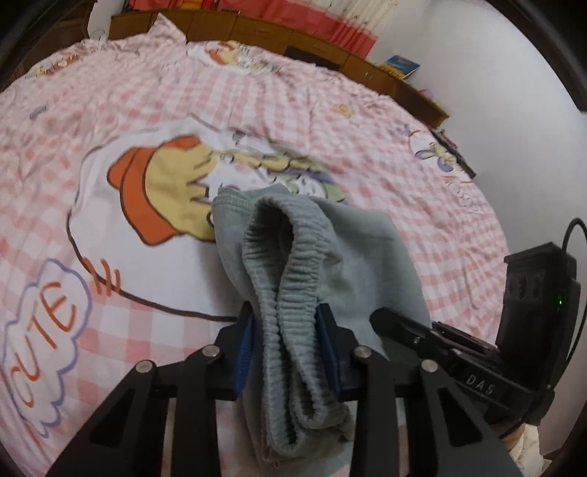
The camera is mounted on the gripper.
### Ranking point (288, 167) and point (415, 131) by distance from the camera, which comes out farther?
point (415, 131)

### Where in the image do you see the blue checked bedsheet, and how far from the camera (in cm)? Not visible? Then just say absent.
absent

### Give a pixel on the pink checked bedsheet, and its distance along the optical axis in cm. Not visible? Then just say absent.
(367, 139), 44.0 cm

